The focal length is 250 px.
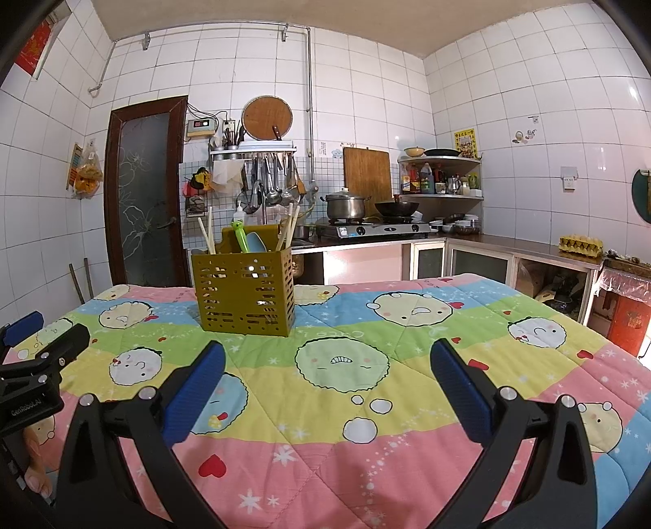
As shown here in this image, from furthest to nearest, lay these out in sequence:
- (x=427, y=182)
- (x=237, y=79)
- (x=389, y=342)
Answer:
1. (x=427, y=182)
2. (x=237, y=79)
3. (x=389, y=342)

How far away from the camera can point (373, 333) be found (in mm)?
354

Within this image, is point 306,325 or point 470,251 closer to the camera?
point 306,325

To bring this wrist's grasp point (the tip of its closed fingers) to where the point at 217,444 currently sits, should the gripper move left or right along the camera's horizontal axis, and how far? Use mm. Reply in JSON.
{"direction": "left", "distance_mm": 95}

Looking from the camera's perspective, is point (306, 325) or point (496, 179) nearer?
point (306, 325)

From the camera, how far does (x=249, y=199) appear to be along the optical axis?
1.58 meters

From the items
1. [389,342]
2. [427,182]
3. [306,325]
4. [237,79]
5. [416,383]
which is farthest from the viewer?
[427,182]

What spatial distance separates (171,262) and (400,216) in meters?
1.62

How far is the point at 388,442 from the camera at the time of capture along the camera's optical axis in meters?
0.16

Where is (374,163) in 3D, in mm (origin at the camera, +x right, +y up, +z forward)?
(398, 850, 1909)

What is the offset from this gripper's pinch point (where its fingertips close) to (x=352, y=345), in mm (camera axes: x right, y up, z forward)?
(35, -69, 197)

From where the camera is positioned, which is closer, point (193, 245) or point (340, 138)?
point (193, 245)

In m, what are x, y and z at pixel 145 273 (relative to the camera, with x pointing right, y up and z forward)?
(-1.292, -0.046, 1.454)

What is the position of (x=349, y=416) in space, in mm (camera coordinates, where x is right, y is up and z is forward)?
(22, -137, 202)

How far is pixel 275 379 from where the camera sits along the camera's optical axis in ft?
0.84

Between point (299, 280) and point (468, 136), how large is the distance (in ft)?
6.35

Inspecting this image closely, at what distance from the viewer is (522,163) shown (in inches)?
53.24

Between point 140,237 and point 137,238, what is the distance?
0.104 feet

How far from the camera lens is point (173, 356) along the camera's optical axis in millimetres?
291

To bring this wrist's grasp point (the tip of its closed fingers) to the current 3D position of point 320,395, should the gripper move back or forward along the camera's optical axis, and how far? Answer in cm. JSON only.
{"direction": "forward", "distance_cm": 10.4}

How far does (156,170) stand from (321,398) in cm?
180.5

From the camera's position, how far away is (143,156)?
128.4 centimetres

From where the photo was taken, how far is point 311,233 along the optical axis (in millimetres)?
1687

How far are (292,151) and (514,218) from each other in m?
1.75

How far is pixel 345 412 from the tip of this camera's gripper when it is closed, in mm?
127

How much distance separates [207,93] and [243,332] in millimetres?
1821

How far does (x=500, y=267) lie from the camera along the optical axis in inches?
47.86
